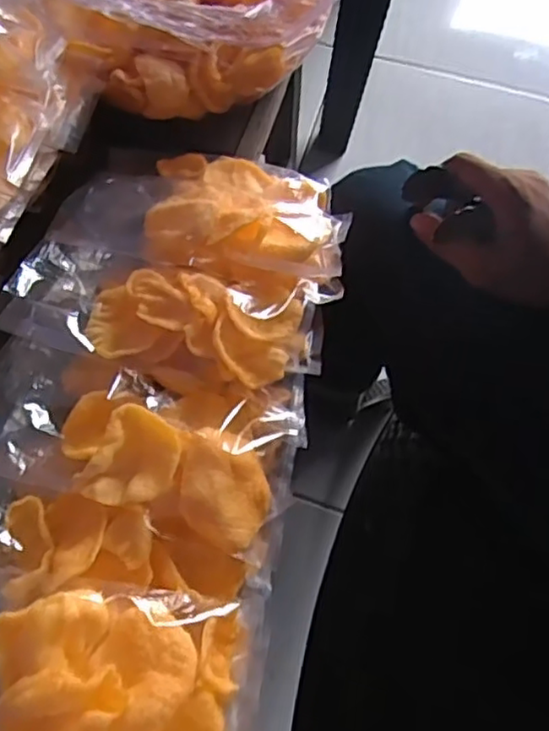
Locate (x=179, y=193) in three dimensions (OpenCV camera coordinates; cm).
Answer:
(-7.1, -12.9, 46.2)

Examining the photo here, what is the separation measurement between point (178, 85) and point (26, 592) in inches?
14.83

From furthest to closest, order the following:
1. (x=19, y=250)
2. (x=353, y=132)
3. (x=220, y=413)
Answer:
(x=353, y=132)
(x=19, y=250)
(x=220, y=413)

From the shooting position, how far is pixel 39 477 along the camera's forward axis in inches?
14.92

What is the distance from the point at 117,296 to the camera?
417mm

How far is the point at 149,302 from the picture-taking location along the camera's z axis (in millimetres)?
401

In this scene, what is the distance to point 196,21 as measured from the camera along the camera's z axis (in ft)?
1.414

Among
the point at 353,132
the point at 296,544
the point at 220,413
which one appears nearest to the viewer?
the point at 220,413

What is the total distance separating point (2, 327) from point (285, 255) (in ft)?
0.622

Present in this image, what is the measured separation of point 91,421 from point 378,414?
0.582 meters

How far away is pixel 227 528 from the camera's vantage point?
375 millimetres

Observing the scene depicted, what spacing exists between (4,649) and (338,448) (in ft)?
2.118

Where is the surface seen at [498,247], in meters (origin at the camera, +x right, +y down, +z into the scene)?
(0.146, -0.081, 0.442)

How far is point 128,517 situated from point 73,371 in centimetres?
10.4

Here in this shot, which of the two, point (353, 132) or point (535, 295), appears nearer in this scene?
point (535, 295)

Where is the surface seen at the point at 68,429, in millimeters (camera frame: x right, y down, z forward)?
(-128, 38, 393)

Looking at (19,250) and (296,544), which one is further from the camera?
(296,544)

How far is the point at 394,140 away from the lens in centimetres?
114.4

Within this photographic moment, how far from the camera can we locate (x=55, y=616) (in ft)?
1.074

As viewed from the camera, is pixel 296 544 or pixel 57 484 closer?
pixel 57 484

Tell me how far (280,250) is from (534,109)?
3.063 feet

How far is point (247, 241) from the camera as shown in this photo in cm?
42.4

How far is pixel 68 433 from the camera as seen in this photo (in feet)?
1.288
